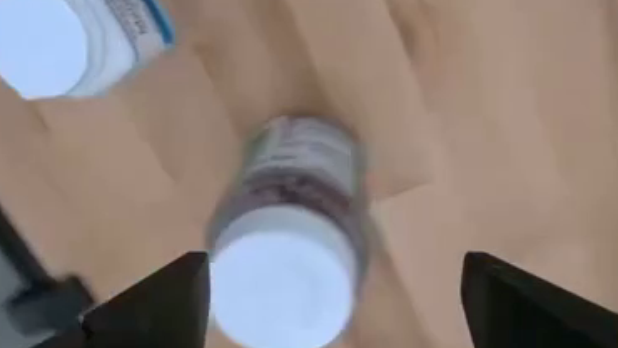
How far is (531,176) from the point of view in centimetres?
27.7

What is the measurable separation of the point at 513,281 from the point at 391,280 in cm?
22.2

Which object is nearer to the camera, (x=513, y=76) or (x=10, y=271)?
(x=513, y=76)

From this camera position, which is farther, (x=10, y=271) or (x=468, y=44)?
(x=10, y=271)

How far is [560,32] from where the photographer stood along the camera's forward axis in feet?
0.817

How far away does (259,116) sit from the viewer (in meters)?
0.276

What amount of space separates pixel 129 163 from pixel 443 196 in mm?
169

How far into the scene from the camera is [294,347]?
7.28 inches

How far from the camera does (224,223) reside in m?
0.188

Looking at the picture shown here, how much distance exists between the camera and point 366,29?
0.255 m

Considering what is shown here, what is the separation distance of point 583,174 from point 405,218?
9.1cm

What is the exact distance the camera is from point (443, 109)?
0.267m

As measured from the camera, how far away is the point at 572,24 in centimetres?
24.7

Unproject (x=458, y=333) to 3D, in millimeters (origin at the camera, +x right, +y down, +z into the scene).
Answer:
(87, 94, 319)

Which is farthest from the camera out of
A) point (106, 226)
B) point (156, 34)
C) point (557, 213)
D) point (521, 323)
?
point (106, 226)

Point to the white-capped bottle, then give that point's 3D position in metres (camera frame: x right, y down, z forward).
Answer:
(283,263), at (-0.008, 0.029, 0.174)

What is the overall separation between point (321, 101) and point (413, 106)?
45 mm

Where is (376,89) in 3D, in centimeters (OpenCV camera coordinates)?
(3.3, -4.1, 26.6)
